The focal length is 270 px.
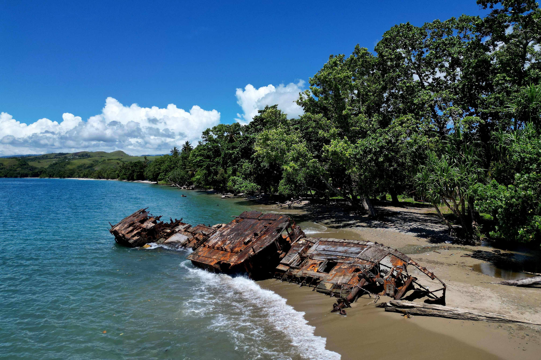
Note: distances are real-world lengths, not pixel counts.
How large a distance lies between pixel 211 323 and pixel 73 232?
20.9m

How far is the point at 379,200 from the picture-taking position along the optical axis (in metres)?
36.5

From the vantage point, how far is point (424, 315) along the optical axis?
794cm

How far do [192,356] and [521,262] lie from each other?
14.9m

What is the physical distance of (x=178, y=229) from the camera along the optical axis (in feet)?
68.9

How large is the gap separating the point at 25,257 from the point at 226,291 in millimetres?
13827

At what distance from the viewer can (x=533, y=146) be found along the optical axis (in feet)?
34.8

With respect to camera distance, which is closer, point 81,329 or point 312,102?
point 81,329

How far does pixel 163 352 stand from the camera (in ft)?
24.3

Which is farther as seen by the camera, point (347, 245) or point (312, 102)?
point (312, 102)

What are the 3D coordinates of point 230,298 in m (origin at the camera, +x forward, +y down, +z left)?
(10.59, 4.67, 1.59)

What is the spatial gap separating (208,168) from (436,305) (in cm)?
5050

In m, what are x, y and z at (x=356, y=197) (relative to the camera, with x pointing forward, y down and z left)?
(31.34, 2.03, -10.00)

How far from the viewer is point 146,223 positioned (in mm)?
19969

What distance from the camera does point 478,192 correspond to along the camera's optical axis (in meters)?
12.3

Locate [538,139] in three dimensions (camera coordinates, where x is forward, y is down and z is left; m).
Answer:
(10.78, -1.64, -10.73)

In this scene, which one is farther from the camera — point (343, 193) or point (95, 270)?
point (343, 193)

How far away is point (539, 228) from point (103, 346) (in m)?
14.8

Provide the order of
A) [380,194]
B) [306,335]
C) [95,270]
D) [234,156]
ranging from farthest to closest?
[234,156]
[380,194]
[95,270]
[306,335]

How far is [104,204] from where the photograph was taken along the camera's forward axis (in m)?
42.4

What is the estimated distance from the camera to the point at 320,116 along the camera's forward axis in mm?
25547

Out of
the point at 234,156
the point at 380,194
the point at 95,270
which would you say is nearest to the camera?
the point at 95,270

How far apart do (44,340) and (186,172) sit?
68.9 meters
